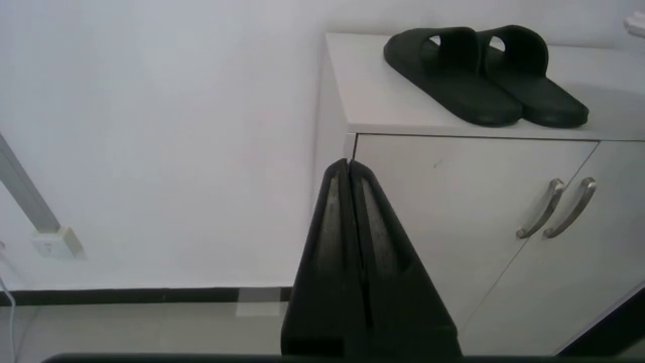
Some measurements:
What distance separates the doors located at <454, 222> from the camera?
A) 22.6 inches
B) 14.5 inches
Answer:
B
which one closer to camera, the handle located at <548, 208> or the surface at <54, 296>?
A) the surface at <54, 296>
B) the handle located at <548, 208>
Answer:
B
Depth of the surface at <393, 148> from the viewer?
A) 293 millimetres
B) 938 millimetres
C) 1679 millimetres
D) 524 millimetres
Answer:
A
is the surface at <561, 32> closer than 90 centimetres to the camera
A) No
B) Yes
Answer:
B
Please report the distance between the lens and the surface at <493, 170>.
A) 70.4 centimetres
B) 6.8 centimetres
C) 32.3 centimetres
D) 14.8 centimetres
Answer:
C
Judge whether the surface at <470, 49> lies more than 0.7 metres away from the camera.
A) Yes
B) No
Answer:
B
